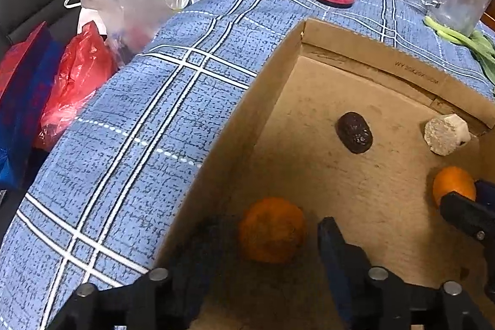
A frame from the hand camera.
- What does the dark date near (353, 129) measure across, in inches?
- roughly 0.8 in
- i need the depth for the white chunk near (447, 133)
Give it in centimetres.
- 15.6 cm, roughly.
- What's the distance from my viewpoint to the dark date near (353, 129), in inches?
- The dark date near (353, 129) sits about 6.1 in away.
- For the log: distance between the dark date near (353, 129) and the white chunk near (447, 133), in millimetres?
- That's roughly 77 mm.
